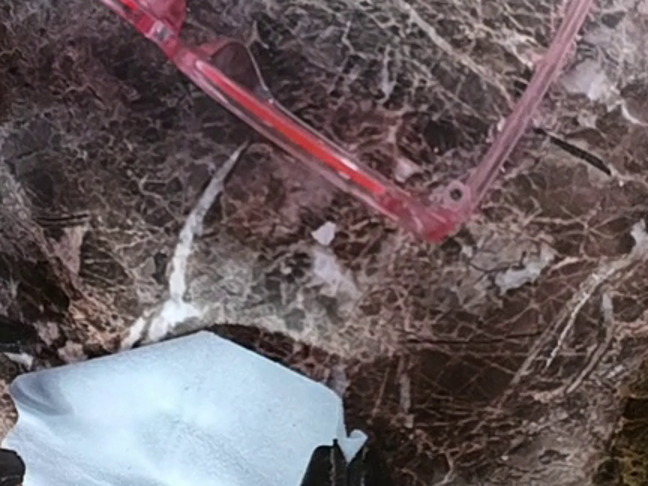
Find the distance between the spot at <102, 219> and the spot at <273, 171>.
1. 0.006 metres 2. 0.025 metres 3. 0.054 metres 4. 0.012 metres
3. 0.054 metres
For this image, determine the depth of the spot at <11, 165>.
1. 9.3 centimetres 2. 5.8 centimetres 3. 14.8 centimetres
3. 14.8 centimetres
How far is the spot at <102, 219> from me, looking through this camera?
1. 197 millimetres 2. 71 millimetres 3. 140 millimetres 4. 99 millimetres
3. 140 millimetres
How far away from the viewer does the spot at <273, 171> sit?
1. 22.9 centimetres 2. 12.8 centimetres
2. 12.8 centimetres
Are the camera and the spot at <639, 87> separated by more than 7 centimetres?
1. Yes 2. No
1. Yes
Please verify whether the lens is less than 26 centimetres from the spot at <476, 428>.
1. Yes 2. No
1. Yes
